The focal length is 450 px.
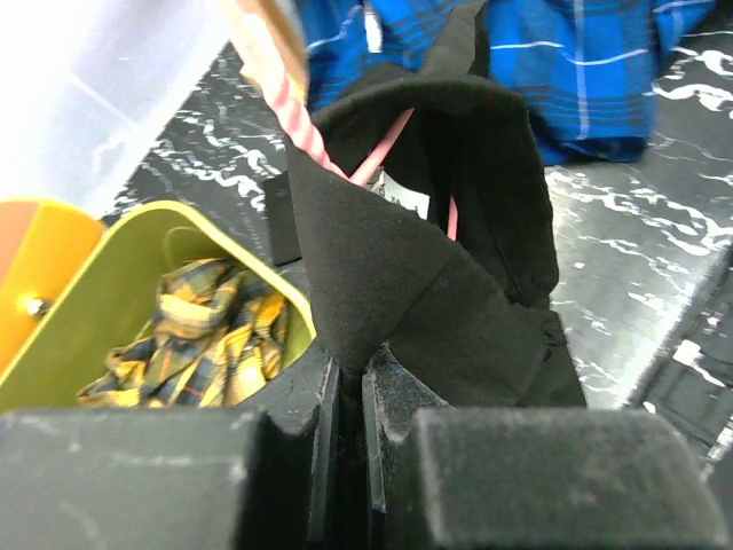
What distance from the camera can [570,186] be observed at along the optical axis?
18.40 inches

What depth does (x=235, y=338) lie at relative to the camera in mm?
462

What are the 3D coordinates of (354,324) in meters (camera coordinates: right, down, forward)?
(-0.001, 0.010, 0.101)

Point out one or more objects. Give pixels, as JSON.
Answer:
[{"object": "hanger", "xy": [387, 139]}]

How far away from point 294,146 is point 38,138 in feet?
2.172

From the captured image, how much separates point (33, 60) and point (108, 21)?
0.345 ft

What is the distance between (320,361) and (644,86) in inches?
18.98

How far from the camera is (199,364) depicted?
455 mm

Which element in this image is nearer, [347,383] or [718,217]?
[347,383]

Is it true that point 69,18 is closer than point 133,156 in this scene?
Yes

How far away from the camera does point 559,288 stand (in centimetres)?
44.5

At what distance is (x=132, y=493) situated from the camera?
0.030 metres

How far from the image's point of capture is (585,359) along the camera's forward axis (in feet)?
1.385

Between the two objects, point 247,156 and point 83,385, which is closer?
point 83,385

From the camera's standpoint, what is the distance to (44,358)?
1.451 ft

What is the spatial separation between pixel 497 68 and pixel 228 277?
0.366 metres

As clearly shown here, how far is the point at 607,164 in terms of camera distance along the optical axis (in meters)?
0.461

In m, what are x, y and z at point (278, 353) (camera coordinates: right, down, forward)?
(-0.084, 0.080, 0.479)
